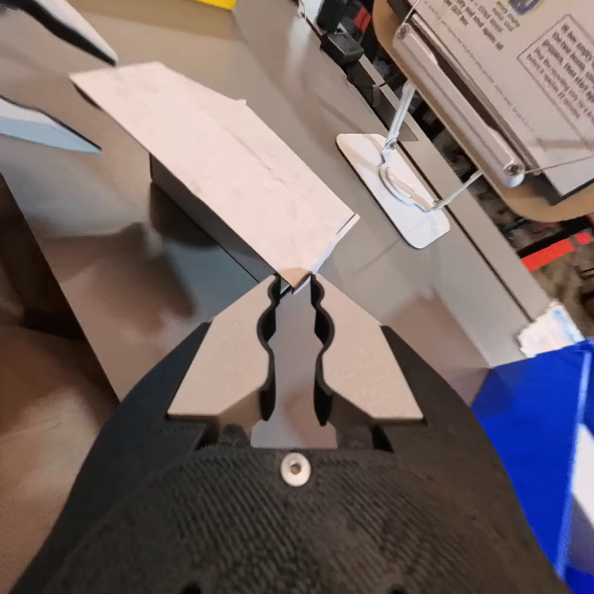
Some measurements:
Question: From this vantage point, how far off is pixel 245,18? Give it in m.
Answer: Estimated at 0.420 meters.

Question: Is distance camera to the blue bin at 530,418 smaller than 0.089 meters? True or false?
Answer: False

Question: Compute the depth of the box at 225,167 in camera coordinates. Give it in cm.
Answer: Close to 14.3 centimeters.

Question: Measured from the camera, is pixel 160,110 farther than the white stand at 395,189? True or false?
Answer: False

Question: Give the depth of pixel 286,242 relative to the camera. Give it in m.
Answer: Around 0.140 meters.

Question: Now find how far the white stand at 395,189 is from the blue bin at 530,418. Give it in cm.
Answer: About 34.1 centimeters, straight-line.

